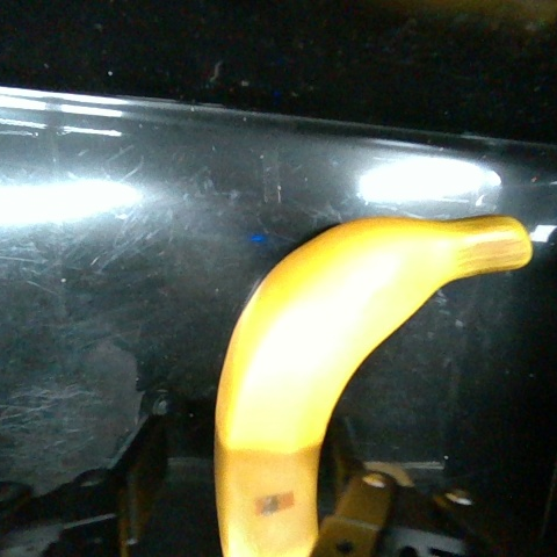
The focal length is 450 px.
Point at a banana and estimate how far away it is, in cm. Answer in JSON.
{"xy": [331, 302], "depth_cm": 11.8}
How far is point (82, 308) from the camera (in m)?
0.162
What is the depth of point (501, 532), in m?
0.094
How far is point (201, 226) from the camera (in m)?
0.158
